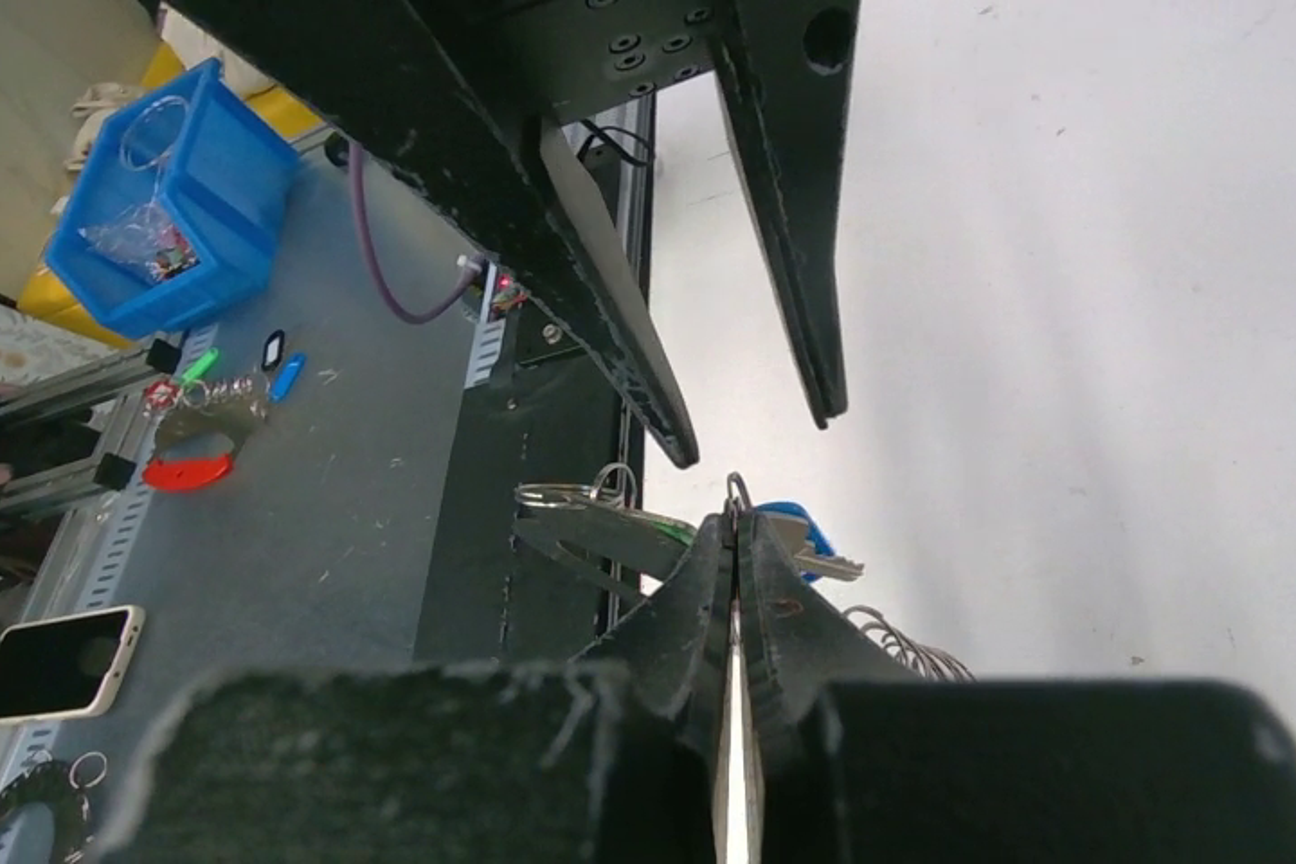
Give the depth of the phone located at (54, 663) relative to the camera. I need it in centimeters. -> 58.9 centimeters
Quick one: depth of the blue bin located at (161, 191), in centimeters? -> 67.1 centimeters
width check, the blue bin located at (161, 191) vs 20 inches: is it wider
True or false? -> False
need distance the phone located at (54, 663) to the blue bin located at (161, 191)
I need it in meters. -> 0.397 meters
